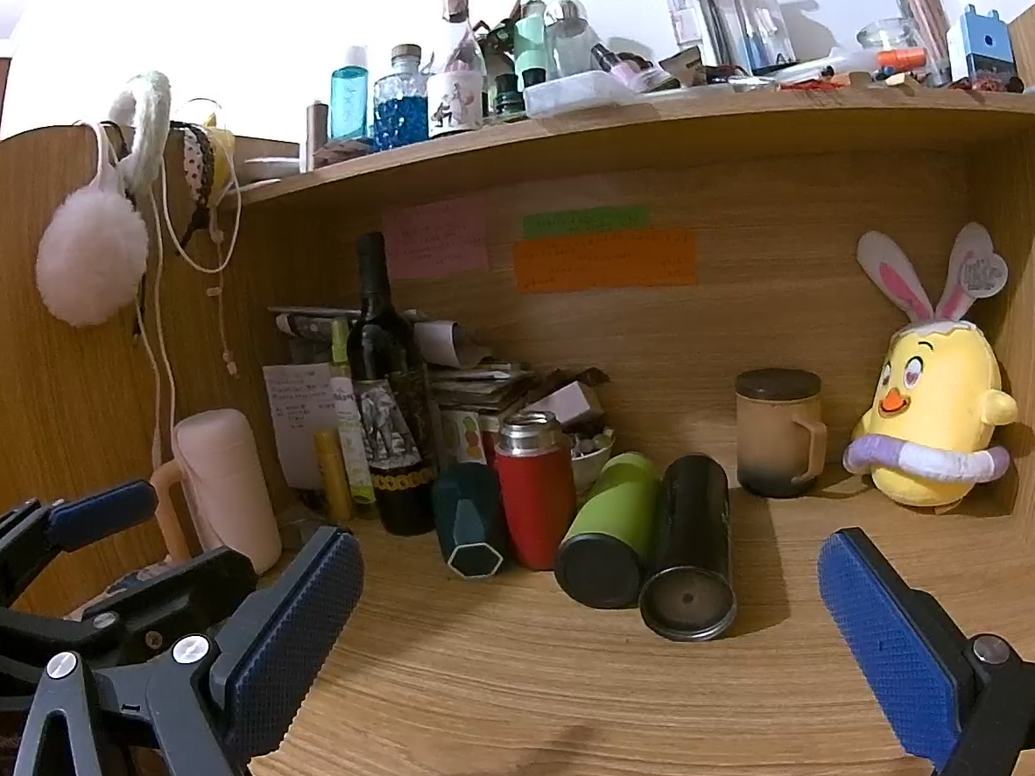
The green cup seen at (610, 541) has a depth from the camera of 36 cm.
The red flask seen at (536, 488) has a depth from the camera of 42 cm.
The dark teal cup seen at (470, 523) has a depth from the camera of 43 cm.
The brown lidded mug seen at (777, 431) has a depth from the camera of 50 cm.
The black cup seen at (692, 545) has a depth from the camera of 35 cm.
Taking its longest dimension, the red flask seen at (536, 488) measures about 13 cm.
